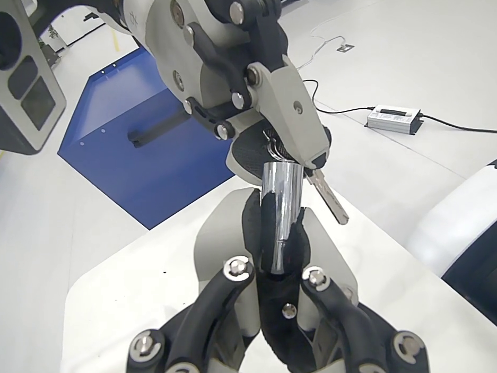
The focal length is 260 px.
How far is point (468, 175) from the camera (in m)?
1.104
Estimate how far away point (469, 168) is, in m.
1.122
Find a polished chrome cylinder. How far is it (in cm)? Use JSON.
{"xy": [281, 178], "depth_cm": 11.5}
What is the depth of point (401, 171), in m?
1.233
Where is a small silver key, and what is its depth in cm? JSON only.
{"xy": [317, 180], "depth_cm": 13.2}
